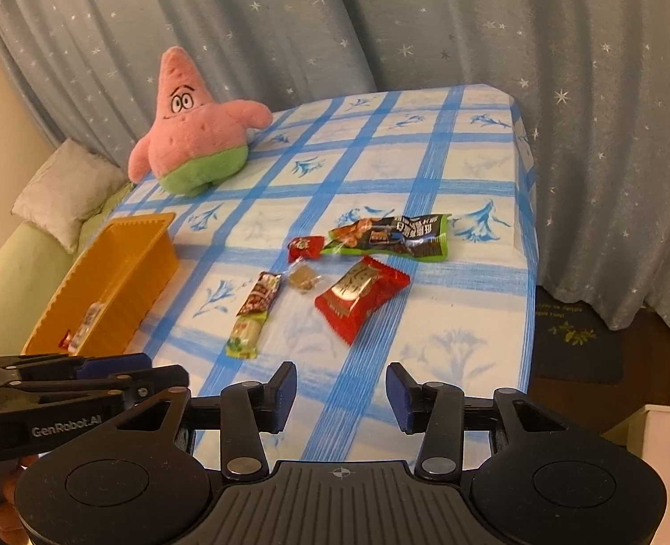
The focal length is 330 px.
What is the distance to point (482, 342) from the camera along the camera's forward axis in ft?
0.666

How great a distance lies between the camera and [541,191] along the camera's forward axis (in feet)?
2.204

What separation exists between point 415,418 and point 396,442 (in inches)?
4.23

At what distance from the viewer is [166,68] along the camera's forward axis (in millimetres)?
393

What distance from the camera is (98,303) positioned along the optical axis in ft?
1.234

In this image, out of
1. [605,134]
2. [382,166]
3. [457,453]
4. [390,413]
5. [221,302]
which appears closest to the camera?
[457,453]

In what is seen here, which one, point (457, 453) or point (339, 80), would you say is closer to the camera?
point (457, 453)

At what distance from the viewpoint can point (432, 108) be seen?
0.456 meters

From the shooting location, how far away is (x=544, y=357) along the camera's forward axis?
0.832 metres

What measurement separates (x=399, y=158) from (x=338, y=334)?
242mm

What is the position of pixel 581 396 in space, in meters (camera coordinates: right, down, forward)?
(0.709, 0.345, 0.712)

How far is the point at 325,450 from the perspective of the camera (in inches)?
7.50

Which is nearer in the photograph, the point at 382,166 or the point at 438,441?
the point at 438,441

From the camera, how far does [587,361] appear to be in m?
0.760

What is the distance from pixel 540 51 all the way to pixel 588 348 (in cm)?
83.4

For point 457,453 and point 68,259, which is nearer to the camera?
point 457,453

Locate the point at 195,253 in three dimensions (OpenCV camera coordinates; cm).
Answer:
(-17.6, -2.6, 39.4)

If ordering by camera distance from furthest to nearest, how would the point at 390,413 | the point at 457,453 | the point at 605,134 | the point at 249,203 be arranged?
the point at 605,134
the point at 249,203
the point at 390,413
the point at 457,453

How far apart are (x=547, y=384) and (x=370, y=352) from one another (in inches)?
33.46

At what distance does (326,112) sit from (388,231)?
1.334 feet

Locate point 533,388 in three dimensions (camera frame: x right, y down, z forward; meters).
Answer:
(0.573, 0.327, 0.796)

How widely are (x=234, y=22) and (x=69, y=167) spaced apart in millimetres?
985

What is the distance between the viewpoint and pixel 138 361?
19.3 cm
